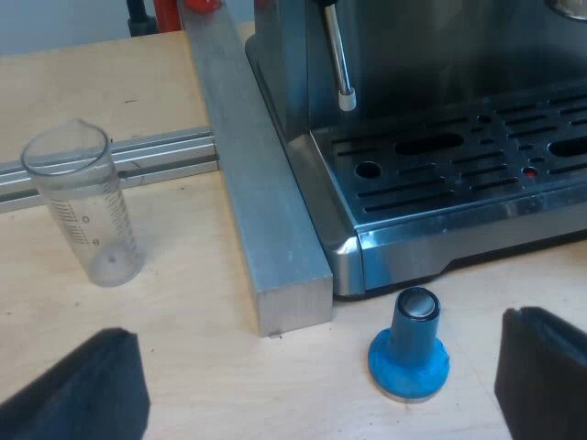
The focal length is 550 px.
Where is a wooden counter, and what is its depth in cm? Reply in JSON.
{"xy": [193, 311], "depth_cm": 39.2}
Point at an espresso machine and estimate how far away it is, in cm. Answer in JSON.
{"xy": [441, 229], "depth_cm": 37.3}
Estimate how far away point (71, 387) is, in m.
0.091
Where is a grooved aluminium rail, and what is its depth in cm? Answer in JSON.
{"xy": [157, 157], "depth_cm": 47.9}
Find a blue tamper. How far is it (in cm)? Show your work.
Pixel: (410, 353)
Endpoints: (371, 343), (442, 343)
Size in pixels = 442 - 371 = 71 px
True size ~ 4.4 cm
Depth = focal length * true size / size in pixels = 550 * 4.4 / 71 = 34.1 cm
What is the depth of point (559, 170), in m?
0.407
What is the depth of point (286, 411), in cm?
33.7
